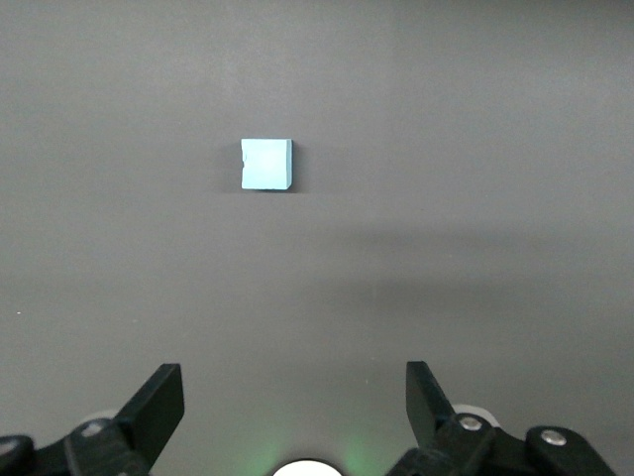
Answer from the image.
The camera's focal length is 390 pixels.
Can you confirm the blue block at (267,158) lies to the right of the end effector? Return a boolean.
False
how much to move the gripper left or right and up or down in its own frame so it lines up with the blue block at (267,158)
Left 5.7cm, then up 14.0cm
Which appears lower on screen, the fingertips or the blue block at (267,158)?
The fingertips
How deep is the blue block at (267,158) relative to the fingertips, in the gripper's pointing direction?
About 33.8cm
